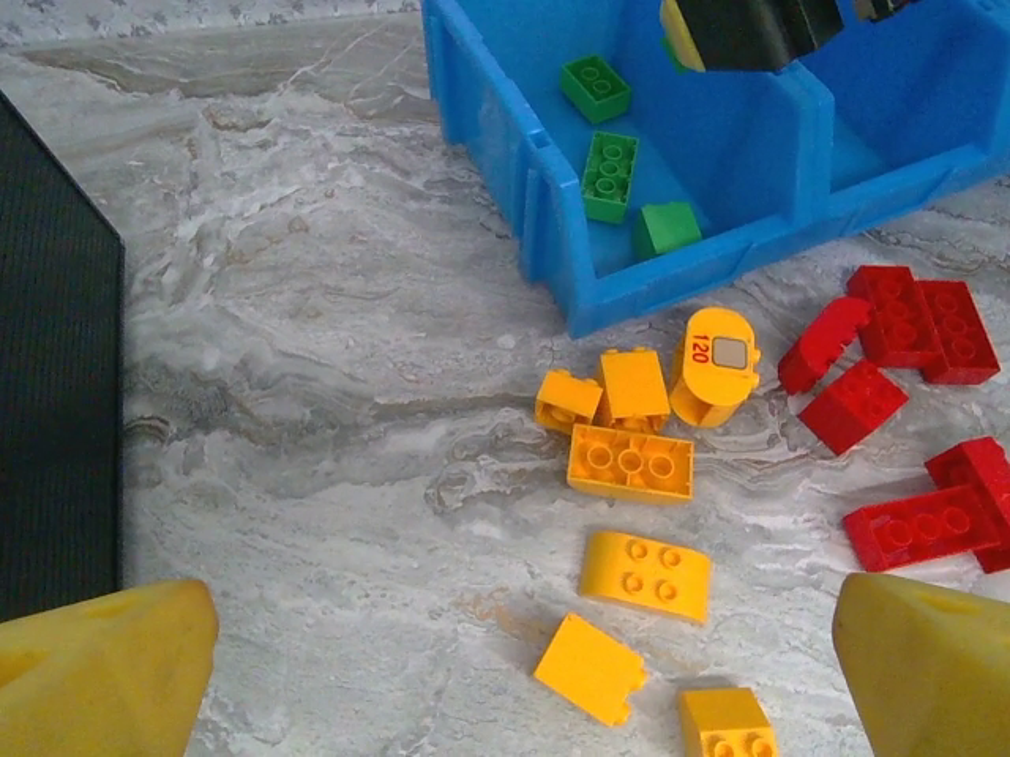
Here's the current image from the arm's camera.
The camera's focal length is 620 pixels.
(1) Depth reading at the blue bin? Roughly is fine.
Solution: Roughly 33 cm.
(2) From this photo, how wide is the orange lego near (611, 464)? Roughly is fine.
Solution: Approximately 4 cm.
(3) Give the depth of the orange lego near (611, 464) relative to the camera. Roughly is fine.
Solution: 33 cm.
(4) how long the orange lego near (611, 464) in real life
Roughly is fine.
Solution: It comes to about 6 cm.
(5) What's the z-distance of the green cube brick near (665, 227) from the camera? Roughly is fine.
Solution: Its depth is about 38 cm.
